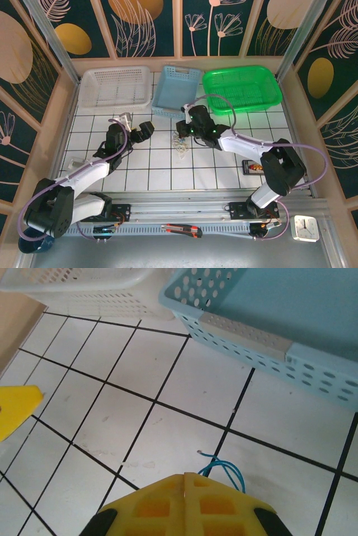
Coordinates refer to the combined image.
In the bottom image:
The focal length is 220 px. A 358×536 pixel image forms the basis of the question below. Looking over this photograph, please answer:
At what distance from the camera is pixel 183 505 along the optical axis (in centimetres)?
6.5

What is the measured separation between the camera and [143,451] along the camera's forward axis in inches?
10.24

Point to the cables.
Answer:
[220,462]

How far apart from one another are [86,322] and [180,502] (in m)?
0.430

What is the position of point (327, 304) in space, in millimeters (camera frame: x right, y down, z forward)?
(157, -105, 230)

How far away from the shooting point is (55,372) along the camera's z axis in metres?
0.394

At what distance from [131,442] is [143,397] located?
0.060m

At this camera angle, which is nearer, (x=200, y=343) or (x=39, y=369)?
(x=200, y=343)

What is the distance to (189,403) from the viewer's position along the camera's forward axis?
0.850ft

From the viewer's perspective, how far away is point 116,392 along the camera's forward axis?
12.34 inches

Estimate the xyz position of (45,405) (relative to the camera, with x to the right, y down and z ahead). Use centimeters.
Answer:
(-22.5, 0.3, 37.0)

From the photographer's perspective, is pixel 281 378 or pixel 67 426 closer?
pixel 281 378

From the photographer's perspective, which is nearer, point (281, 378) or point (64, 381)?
point (281, 378)

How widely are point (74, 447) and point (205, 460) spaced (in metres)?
0.191

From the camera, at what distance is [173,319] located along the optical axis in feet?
1.049

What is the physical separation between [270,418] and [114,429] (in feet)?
0.626

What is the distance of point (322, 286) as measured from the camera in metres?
0.240

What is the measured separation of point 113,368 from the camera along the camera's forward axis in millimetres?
337
